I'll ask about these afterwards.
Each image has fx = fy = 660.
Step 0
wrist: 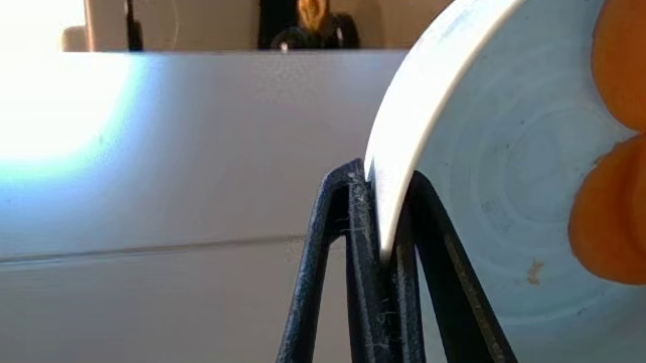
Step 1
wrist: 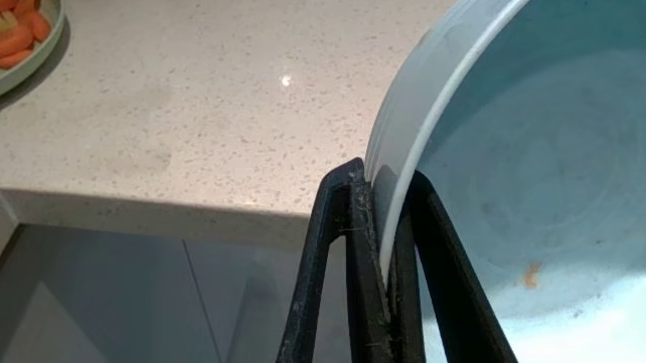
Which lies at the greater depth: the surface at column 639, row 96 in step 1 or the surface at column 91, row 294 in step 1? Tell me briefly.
I think the surface at column 91, row 294 in step 1.
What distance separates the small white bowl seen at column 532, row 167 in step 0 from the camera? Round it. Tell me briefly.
It's 17 cm away.
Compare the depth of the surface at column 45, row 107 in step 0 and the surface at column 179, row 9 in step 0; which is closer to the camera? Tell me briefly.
The surface at column 45, row 107 in step 0, I think.
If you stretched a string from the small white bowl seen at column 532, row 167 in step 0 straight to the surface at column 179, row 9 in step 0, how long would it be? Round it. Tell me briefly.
Best guess: 202 cm.
